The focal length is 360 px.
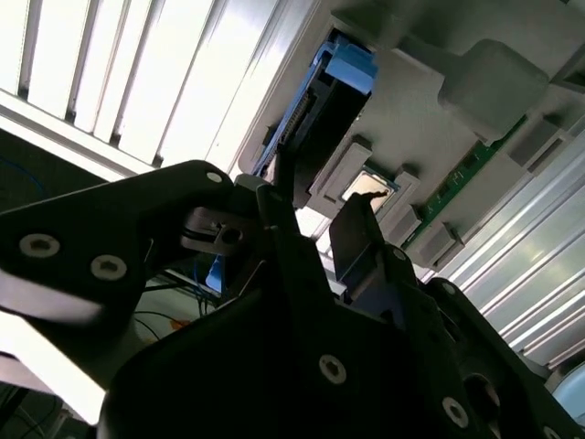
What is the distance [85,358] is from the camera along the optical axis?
0.063 meters

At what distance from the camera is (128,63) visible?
10.88 inches

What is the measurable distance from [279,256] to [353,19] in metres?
0.216

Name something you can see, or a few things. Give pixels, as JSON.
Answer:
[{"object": "disk", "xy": [320, 110]}]

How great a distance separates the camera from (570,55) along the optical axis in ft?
0.793

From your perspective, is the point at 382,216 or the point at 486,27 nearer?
the point at 486,27

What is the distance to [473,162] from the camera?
0.271m

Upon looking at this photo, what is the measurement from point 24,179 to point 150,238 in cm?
154.9

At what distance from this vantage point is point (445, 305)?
0.114m

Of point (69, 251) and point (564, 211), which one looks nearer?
point (69, 251)

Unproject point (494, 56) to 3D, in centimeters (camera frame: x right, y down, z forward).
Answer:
(7.2, -5.7, 12.6)

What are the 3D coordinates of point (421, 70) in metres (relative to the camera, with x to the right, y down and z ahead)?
(0.093, -0.104, 0.255)

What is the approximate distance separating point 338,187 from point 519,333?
27.2 centimetres

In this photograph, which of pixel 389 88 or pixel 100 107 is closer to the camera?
pixel 389 88

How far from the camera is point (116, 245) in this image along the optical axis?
7.4 centimetres

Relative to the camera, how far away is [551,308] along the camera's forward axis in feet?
1.202

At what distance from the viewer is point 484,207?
0.306 metres

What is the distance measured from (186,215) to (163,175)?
0.013 m
